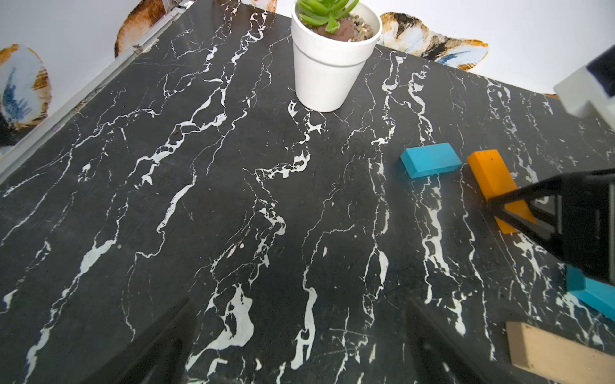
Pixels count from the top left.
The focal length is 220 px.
[INFO] claw tip to the orange block at pixel 496,183 distance: 24 centimetres
[INFO] finger alignment to the teal block at pixel 426,160: right 14 centimetres, then up 0 centimetres
[INFO] fingertip plane to the teal block at pixel 426,160: 16 centimetres
